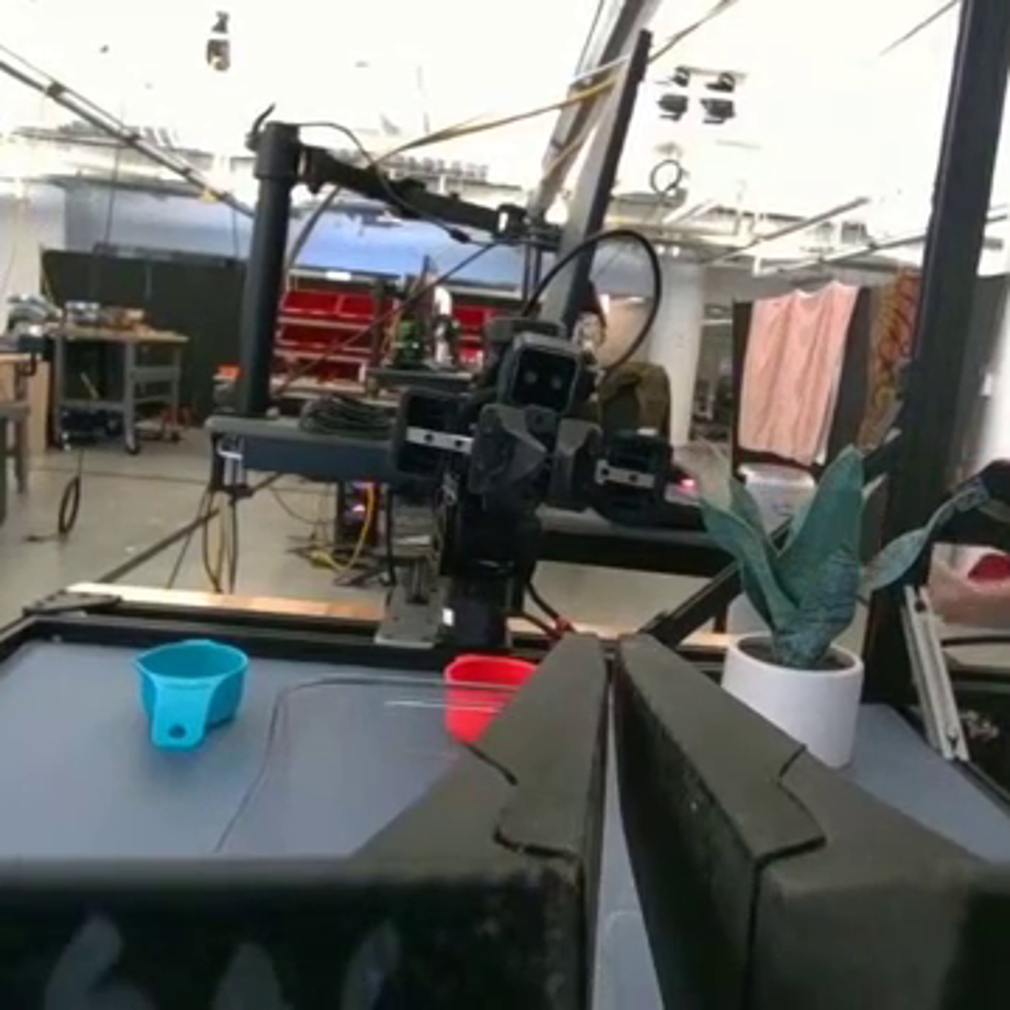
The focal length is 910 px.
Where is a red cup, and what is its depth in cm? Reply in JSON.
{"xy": [483, 677], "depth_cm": 75.1}
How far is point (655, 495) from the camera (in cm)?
63.5
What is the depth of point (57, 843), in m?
0.481
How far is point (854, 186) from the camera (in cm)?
463.5
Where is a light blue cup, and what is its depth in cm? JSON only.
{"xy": [172, 671], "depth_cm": 66.9}
